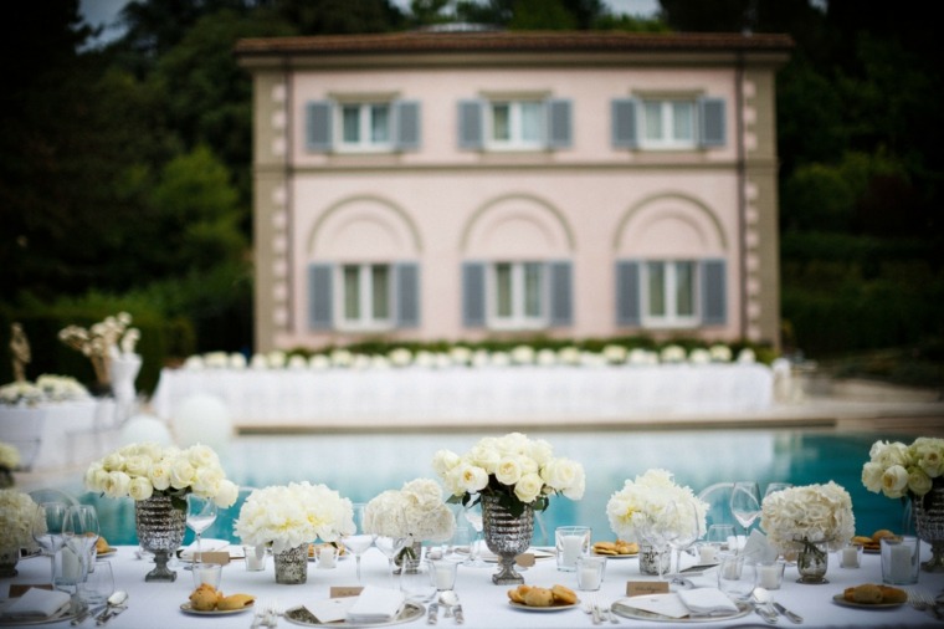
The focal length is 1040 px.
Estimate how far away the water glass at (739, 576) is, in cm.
314.3
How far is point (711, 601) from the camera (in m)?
3.049
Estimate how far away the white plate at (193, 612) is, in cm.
308.6
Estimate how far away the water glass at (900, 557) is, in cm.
334.2
